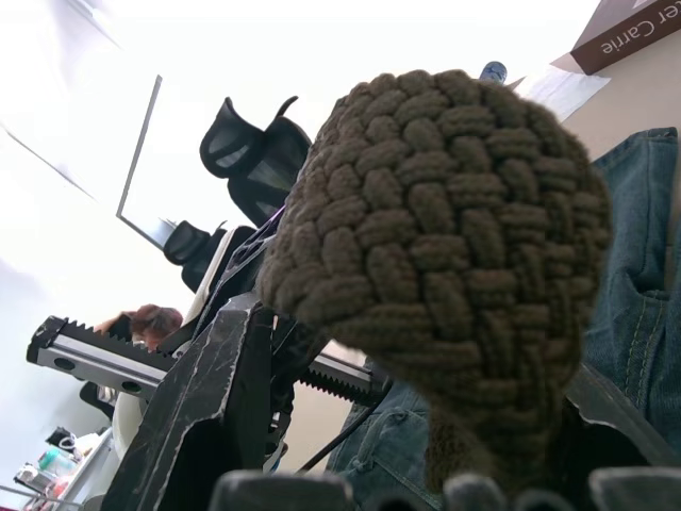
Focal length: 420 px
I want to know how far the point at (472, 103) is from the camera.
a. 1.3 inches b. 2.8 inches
b.
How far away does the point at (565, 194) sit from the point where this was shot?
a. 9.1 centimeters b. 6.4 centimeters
b.
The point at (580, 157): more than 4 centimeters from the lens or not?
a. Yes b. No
a.
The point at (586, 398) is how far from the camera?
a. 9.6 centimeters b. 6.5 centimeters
b.
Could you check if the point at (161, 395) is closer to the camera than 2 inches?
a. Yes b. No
b.
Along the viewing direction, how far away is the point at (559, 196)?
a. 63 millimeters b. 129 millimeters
a.
